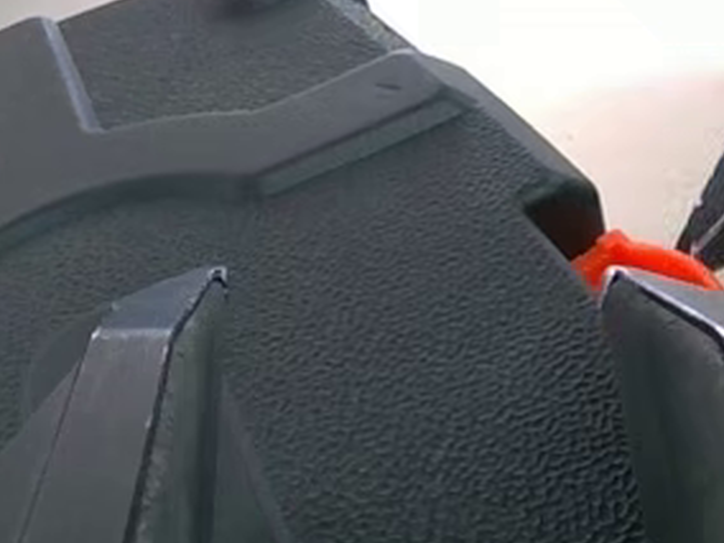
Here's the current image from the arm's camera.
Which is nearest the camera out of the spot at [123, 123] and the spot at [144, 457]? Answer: the spot at [144, 457]
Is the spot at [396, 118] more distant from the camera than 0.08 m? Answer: yes
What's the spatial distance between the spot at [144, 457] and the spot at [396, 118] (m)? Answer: around 0.102 m
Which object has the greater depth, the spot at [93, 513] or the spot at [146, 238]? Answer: the spot at [146, 238]
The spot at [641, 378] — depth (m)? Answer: around 0.098 m
